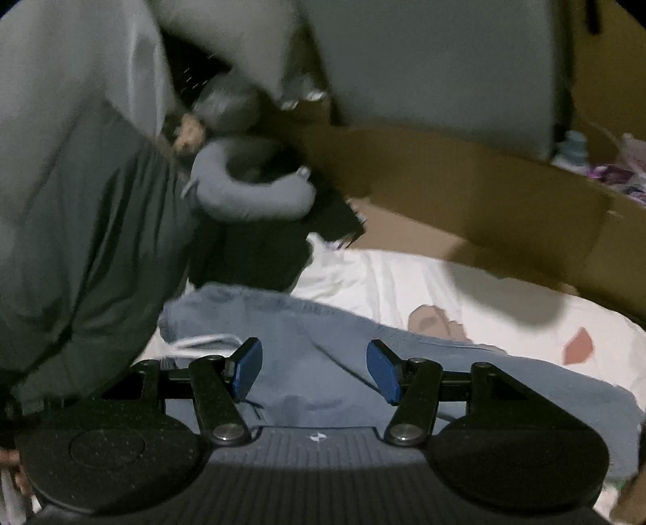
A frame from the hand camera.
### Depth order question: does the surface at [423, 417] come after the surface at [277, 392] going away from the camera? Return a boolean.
false

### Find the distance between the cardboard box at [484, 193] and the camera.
0.465 m

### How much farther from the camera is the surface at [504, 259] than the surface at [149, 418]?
0.461 m

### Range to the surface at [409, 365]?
0.097 m

